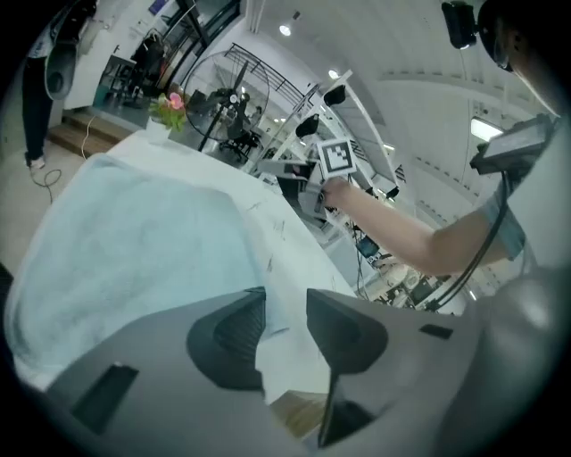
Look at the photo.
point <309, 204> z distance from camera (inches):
11.1
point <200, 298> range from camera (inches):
5.7
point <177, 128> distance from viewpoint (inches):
11.7
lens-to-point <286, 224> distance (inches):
19.5
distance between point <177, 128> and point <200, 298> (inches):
18.9
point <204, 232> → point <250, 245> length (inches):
3.9
